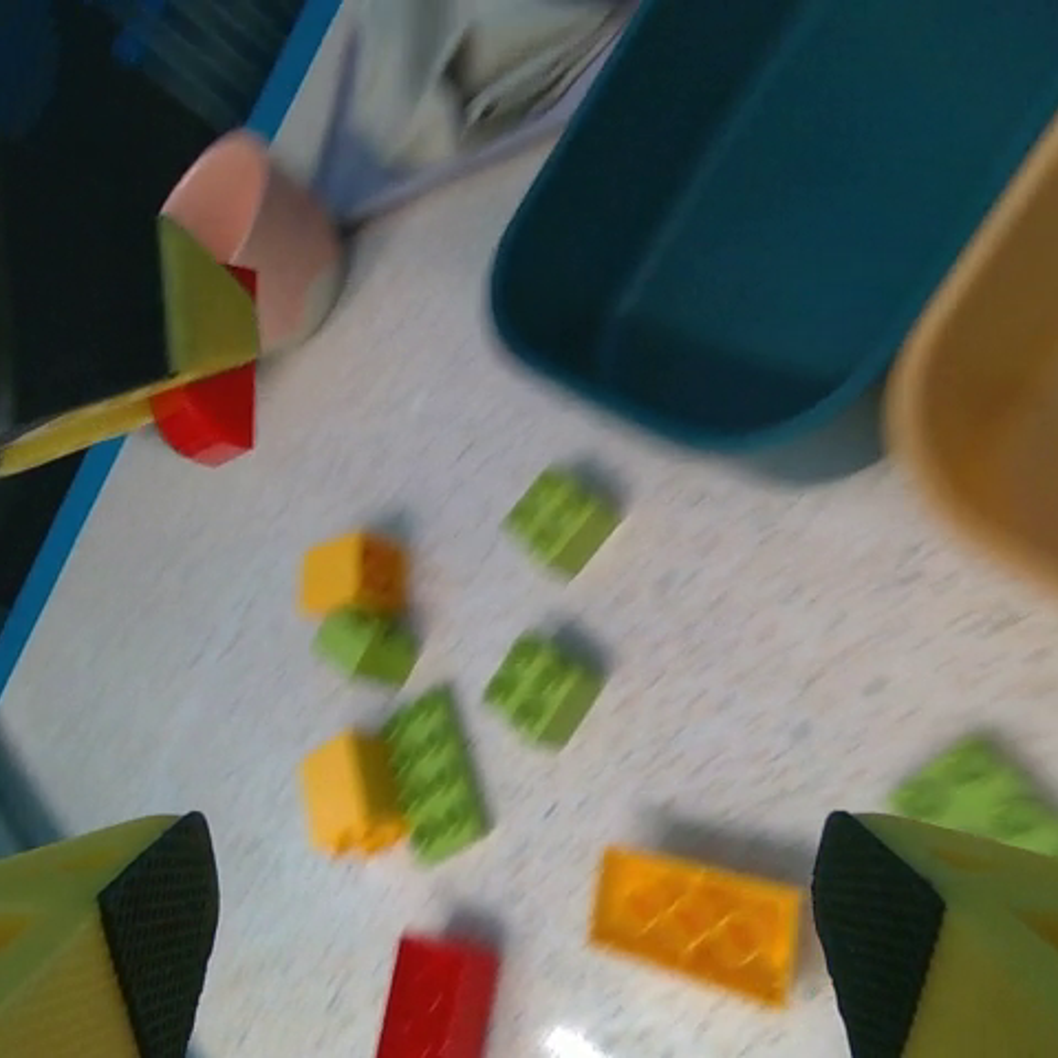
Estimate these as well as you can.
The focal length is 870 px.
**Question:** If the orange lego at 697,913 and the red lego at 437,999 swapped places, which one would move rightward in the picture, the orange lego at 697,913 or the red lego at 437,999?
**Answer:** the red lego

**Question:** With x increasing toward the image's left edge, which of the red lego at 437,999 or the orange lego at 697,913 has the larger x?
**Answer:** the red lego

